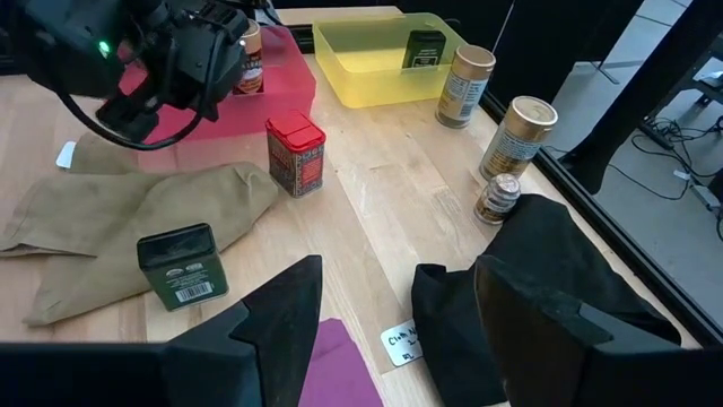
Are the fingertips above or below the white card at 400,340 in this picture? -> Above
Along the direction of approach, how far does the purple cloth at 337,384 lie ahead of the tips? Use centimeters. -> 12.9 cm
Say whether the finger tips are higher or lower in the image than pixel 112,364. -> Higher
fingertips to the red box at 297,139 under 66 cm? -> Yes
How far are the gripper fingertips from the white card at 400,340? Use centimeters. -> 27.1 cm
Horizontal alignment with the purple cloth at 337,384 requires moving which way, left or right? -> Left
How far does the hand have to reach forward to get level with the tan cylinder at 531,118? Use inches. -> 14.0 in
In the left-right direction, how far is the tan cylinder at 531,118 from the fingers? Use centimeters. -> Right 19.0 cm
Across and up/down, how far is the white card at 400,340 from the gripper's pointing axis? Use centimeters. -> Right 2.4 cm, then down 19.1 cm
